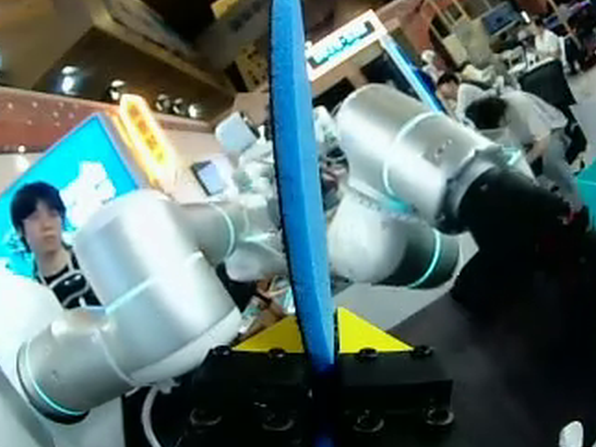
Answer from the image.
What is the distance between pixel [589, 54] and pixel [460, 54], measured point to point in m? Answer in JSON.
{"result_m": 2.2}
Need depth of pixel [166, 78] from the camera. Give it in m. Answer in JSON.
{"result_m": 5.6}
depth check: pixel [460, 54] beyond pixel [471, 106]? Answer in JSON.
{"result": true}
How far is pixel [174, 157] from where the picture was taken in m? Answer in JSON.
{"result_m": 5.2}
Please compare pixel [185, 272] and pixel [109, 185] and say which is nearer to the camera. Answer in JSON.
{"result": "pixel [185, 272]"}
